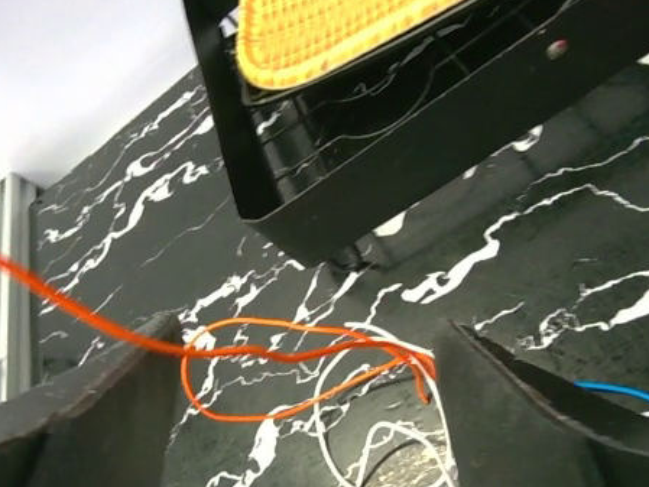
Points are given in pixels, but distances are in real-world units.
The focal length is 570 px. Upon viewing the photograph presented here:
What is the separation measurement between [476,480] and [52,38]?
1.651ft

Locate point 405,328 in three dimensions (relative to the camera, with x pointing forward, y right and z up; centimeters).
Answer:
(27.6, 3.9, -4.2)

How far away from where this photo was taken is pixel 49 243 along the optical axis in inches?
18.96

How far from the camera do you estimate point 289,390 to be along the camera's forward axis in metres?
0.296

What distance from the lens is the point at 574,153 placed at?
267mm

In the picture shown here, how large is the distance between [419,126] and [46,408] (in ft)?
0.617

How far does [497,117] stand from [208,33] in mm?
243

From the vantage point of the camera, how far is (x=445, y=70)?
1.072 feet

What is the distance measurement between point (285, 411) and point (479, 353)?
19.8 centimetres

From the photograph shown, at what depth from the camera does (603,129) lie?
0.867 feet

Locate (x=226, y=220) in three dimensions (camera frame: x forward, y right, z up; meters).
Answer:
(0.375, -0.065, 0.015)

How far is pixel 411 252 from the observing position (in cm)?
29.1

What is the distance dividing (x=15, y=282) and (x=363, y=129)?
334mm

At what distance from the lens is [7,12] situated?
1.490 ft

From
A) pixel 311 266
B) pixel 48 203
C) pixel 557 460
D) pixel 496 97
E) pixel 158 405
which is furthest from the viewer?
pixel 48 203

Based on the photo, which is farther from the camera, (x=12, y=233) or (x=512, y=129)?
(x=12, y=233)

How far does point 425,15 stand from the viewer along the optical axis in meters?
0.276

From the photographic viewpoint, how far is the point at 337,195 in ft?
0.834

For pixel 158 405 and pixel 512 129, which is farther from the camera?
pixel 512 129

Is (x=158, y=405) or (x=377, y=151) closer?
(x=158, y=405)

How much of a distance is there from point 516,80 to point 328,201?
0.093 metres

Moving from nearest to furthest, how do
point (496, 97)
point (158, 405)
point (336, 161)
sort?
point (158, 405) < point (496, 97) < point (336, 161)

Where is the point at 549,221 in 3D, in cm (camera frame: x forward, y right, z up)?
(26.0, 10.3, 1.0)
